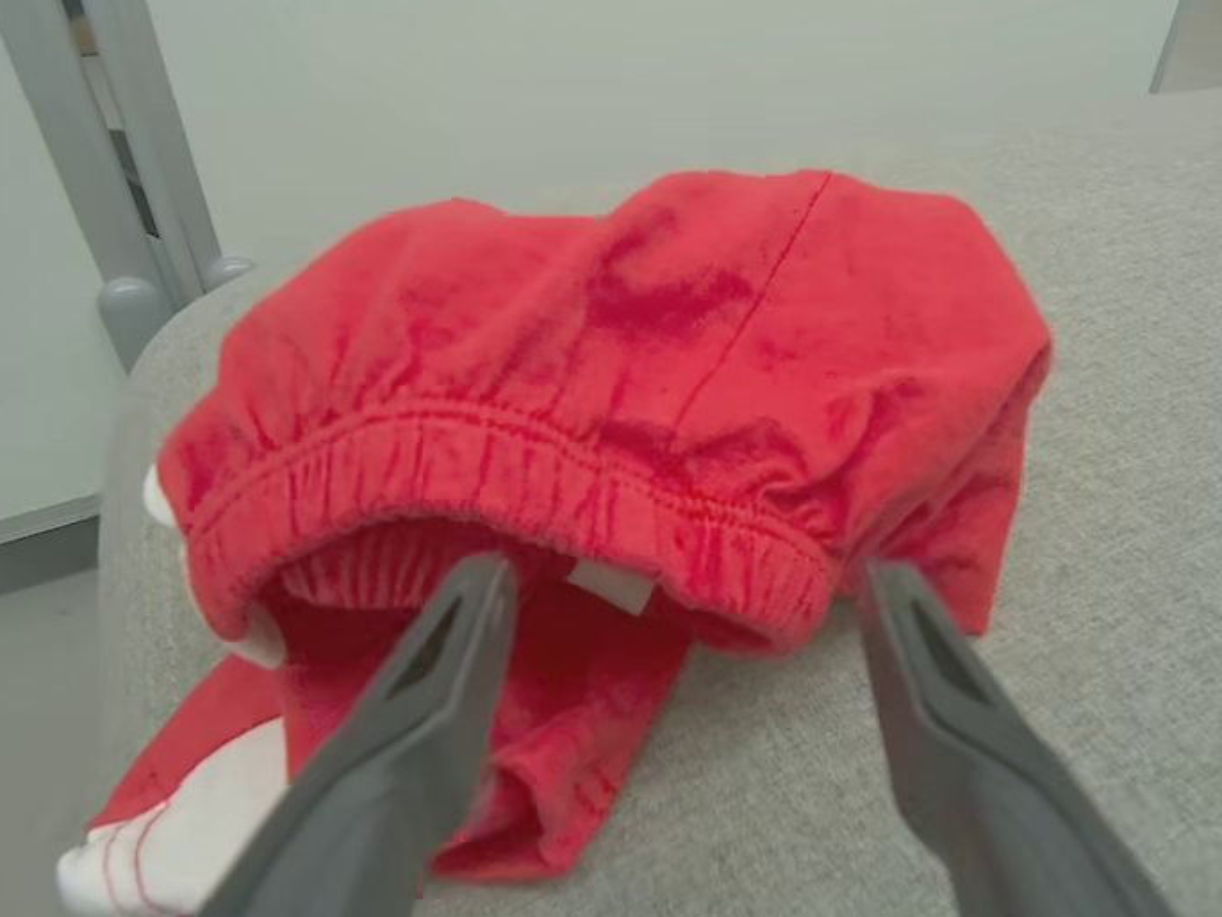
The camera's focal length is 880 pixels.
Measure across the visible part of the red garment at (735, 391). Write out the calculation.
Physical size ≈ 16.4 cm
Opposite edges: (286, 650), (994, 243)
Size in pixels = sqrt((994 - 286)^2 + (650 - 243)^2) = 817 px
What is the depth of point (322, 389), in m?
0.14
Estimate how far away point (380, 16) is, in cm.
57.5
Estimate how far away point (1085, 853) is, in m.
0.07
